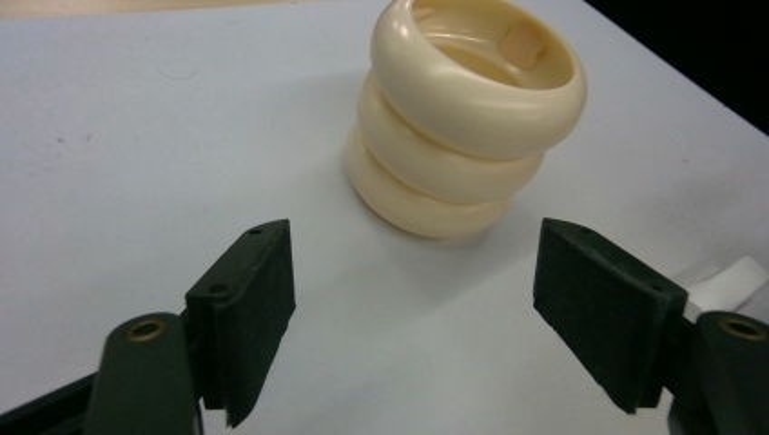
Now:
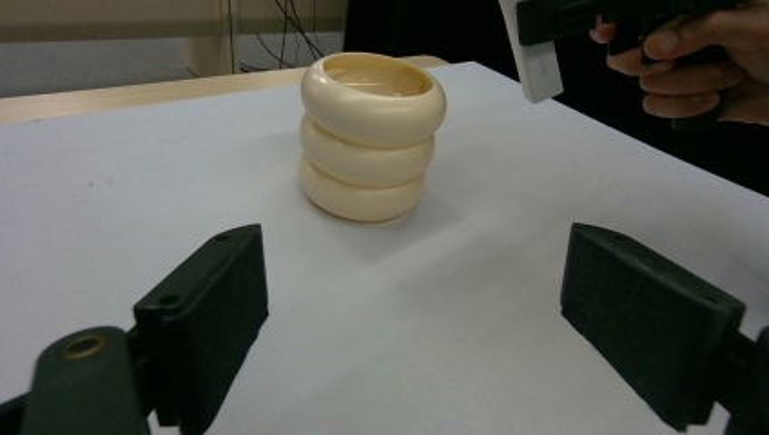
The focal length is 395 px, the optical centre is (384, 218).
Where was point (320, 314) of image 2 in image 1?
[364, 382]
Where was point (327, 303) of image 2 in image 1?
[374, 364]
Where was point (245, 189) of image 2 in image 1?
[273, 164]
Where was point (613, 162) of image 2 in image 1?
[730, 160]
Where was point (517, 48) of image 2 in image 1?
moved
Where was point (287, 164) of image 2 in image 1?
[329, 126]
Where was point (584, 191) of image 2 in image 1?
[694, 202]
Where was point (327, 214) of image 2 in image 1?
[378, 215]
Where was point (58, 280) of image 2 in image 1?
[8, 301]
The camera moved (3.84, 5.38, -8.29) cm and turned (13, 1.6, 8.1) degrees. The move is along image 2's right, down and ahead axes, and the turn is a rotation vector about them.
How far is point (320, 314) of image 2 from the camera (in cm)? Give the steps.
Match in image 1: (364, 382)
Lens distortion: small
Corrected for the turn = (364, 382) rotated by (-13, -1.6, -8.1) degrees = (383, 502)
Disparity in y = 502 - 314 = 188 px
Pixels from centre = 502 - 218 = 284 px
Depth = (focal length × move down - pixels from centre × move ahead) / disparity = (395 × 5.38 - 284 × (-8.29)) / 188 = (2125.1 - (-2354.36)) / 188 = 4479.46 / 188 = 23.8 cm
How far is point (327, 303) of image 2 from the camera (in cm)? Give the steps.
Match in image 1: (374, 364)
Lens distortion: small
Corrected for the turn = (374, 364) rotated by (-13, -1.6, -8.1) degrees = (391, 478)
Disparity in y = 478 - 303 = 175 px
Pixels from centre = 478 - 218 = 260 px
Depth = (focal length × move down - pixels from centre × move ahead) / disparity = (395 × 5.38 - 260 × (-8.29)) / 175 = (2125.1 - (-2155.4)) / 175 = 4280.5 / 175 = 24.5 cm
